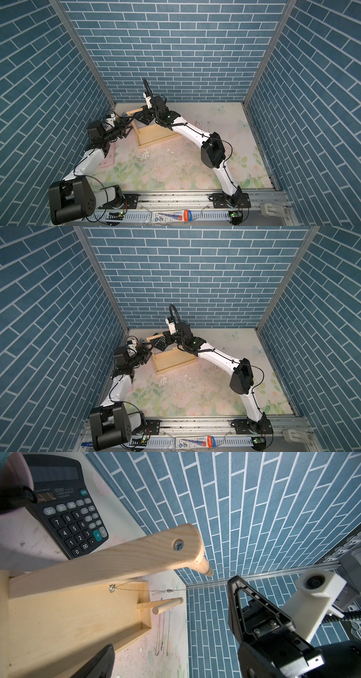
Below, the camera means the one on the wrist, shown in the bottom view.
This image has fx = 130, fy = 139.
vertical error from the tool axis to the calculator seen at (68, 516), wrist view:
up: 7.1 cm
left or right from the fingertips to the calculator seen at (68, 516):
left
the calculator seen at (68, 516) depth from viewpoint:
22.8 cm
